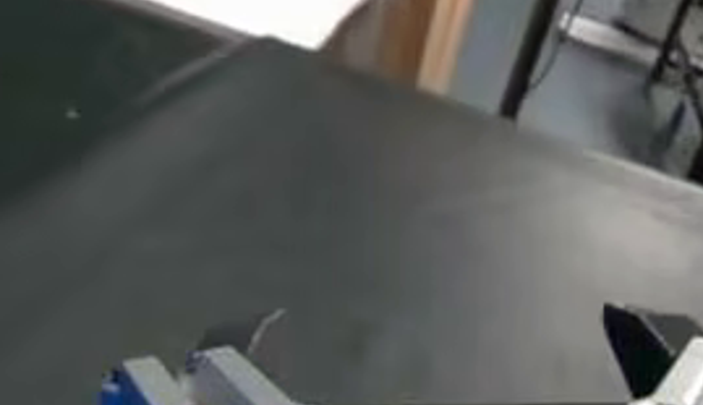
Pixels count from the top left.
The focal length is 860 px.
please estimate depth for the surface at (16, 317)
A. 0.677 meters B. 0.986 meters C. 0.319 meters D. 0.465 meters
C
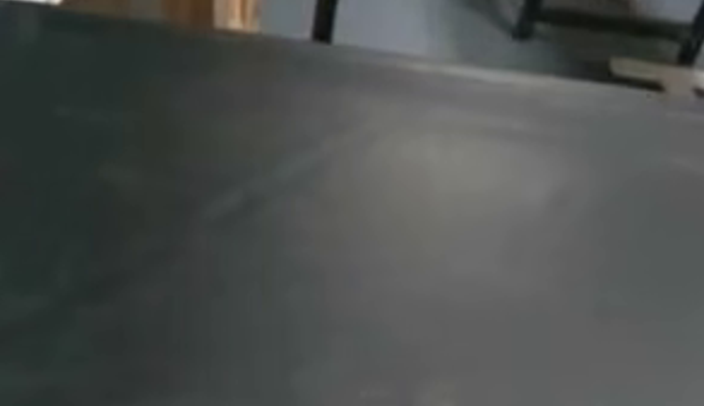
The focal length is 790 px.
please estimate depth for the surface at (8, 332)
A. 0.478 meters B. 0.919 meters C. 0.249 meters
C
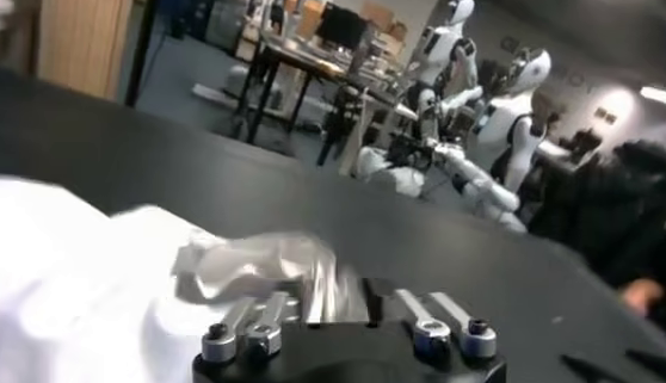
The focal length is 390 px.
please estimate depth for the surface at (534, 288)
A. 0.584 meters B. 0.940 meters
A
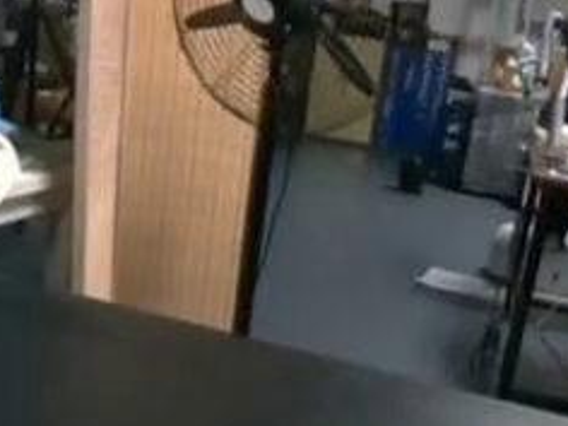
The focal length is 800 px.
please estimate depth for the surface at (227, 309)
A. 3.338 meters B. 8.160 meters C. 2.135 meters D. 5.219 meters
C
